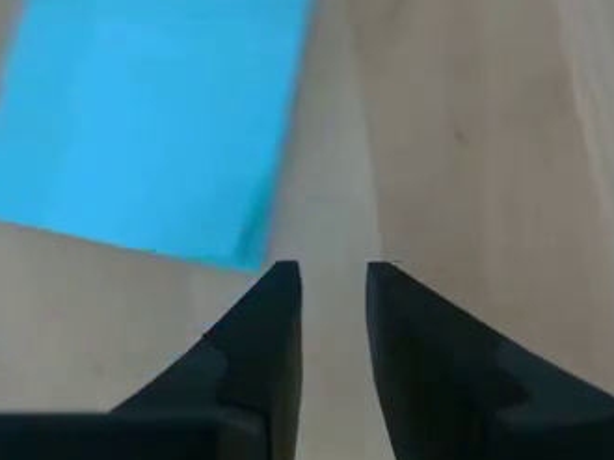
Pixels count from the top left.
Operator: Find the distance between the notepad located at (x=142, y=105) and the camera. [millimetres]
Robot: 146 millimeters.
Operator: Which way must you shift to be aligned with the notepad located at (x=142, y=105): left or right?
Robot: Left.
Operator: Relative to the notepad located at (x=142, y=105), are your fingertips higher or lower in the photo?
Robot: Lower.
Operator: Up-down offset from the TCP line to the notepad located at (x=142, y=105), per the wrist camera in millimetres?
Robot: 24 millimeters up.
